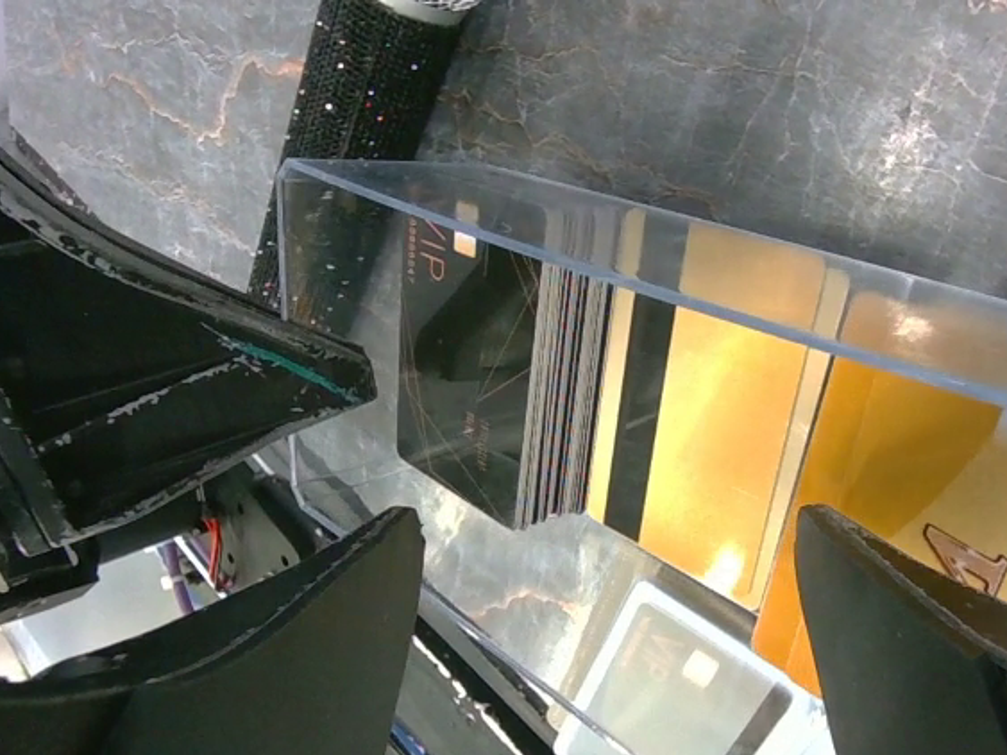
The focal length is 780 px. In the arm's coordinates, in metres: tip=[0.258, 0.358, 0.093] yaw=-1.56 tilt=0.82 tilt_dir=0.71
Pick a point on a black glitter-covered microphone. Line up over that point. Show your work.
Black glitter-covered microphone: at (383, 40)
Where the gripper would land: (705, 467)
Offset right in the picture ≈ -0.107 m
Offset up in the picture ≈ 0.103 m
Picture right, in the arm's axes = (cos(yaw), sin(yaw)) = (cos(-1.56), sin(-1.56)) = (0.011, -1.000)
Picture up, in the arm's axes = (-sin(yaw), cos(yaw)) = (1.000, 0.011)
Move = offset right × picture right + offset up × picture up = -0.107 × (0.011, -1.000) + 0.103 × (1.000, 0.011) = (0.102, 0.108) m
Goal = tip + move = (0.258, 0.358) + (0.102, 0.108) = (0.360, 0.466) m
Length of the move = √(0.102² + 0.108²) = 0.149 m
Lined up before moving (within 0.02 m)? 0.149 ≥ 0.02, so no
